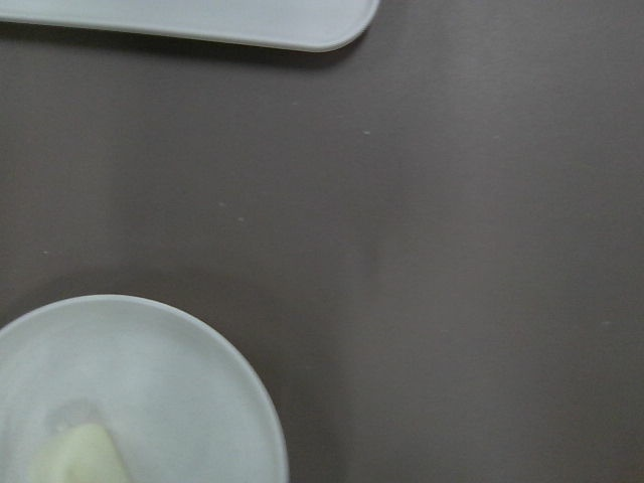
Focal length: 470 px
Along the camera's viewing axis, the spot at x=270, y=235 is 0.275 m out.
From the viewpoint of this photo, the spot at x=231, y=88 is 0.280 m away.
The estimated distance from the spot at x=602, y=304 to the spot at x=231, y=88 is 0.249 m.
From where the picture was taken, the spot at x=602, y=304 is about 0.263 m away.
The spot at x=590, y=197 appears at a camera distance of 0.264 m.
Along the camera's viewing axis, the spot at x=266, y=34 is 0.275 m out.
